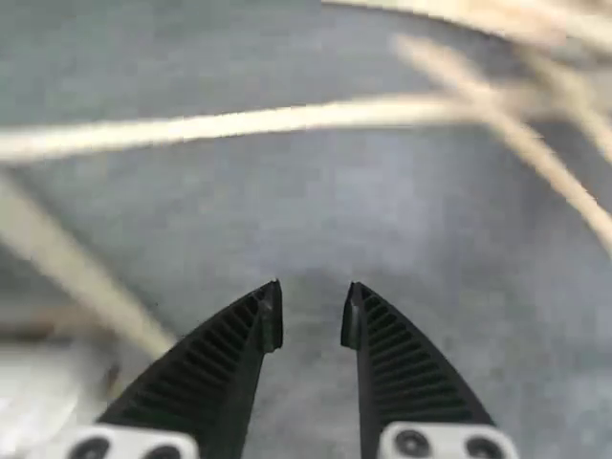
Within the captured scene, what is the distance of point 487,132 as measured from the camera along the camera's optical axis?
123 millimetres

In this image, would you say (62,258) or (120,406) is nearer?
(120,406)

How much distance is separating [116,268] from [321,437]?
0.098 meters

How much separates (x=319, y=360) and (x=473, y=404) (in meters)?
0.071

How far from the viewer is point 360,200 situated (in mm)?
128

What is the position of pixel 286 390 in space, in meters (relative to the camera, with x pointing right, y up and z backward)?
(-0.005, -0.059, -0.154)

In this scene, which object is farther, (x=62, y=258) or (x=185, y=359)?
(x=62, y=258)

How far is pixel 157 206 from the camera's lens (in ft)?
0.412

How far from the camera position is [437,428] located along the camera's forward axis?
7.5cm

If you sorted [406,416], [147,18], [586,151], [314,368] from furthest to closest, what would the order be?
[314,368] → [586,151] → [147,18] → [406,416]

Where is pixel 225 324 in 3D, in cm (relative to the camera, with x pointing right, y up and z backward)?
(-1.9, -2.5, -10.7)

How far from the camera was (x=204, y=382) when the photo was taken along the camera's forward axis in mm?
91

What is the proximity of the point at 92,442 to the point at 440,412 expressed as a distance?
6.2 cm

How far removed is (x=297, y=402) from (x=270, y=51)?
11.7cm

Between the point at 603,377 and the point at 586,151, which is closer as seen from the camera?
the point at 586,151

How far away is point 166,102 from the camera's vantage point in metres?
0.115

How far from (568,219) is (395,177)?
2.30 inches

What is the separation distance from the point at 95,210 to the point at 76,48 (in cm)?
4.3

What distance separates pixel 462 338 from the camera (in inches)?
5.90

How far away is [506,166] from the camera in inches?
5.03

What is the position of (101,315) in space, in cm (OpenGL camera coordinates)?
(-6.4, -2.9, -14.0)

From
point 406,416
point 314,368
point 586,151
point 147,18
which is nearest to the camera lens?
point 406,416

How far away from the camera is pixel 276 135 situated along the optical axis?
119 millimetres
